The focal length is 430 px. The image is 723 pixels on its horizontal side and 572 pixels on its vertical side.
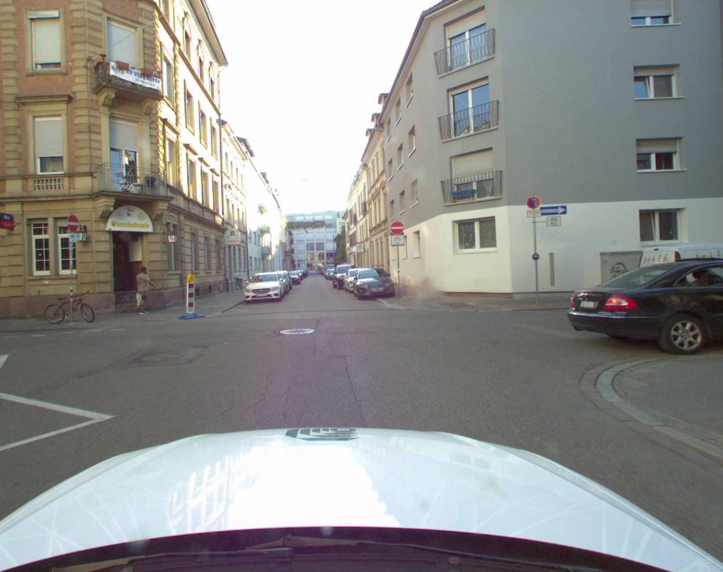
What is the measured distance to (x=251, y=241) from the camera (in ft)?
144

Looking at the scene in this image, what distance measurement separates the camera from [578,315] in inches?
323

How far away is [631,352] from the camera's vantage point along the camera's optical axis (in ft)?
25.0

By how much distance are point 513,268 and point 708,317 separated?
9404 mm

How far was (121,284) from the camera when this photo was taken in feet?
56.9

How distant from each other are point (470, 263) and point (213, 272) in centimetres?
1601

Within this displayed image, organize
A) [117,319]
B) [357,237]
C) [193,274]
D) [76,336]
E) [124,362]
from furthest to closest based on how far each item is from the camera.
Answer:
[357,237] > [193,274] > [117,319] > [76,336] > [124,362]

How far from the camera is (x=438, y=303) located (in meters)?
16.4

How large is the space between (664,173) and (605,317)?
1284 centimetres

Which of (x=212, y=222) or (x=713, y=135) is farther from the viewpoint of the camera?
(x=212, y=222)

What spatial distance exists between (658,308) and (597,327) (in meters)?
0.89

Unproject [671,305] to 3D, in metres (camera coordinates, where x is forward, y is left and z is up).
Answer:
(7.31, -4.74, -0.27)

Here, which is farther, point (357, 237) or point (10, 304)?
point (357, 237)

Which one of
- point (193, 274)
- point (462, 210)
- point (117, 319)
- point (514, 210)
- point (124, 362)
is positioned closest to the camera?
point (124, 362)

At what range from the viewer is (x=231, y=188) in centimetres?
3186

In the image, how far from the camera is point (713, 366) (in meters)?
6.31

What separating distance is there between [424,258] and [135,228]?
13163mm

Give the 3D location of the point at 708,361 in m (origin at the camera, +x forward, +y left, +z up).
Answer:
(6.65, -4.75, -1.00)

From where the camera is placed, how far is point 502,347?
798 cm

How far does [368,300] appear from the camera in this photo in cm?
2006

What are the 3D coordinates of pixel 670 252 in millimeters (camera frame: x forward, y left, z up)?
(13970, -9074, 1043)

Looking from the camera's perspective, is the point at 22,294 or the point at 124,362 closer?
the point at 124,362

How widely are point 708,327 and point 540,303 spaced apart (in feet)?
25.8
